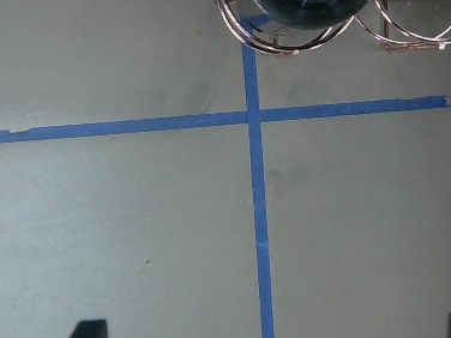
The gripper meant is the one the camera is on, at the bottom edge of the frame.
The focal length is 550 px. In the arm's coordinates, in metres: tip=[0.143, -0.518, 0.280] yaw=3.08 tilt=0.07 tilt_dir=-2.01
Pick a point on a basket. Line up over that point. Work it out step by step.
Basket: pixel (422, 16)
Where the gripper would land: (240, 186)
Gap right in the image ≈ 0.144 m
Gap up in the image ≈ 0.132 m
Image right, in the arm's axes = (cos(yaw), sin(yaw)) = (cos(3.08), sin(3.08)) = (-0.998, 0.062)
Image up, in the arm's axes = (-sin(yaw), cos(yaw)) = (-0.062, -0.998)
Move = gap right * image right + gap up * image up = 0.144 * (-0.998, 0.062) + 0.132 * (-0.062, -0.998) = (-0.152, -0.123) m
Target = tip + move = (0.143, -0.518) + (-0.152, -0.123) = (-0.009, -0.641) m
Length of the move = sqrt((-0.152)^2 + (-0.123)^2) = 0.196 m
Lined up to begin with (within 0.02 m)? 0.196 >= 0.02, so no
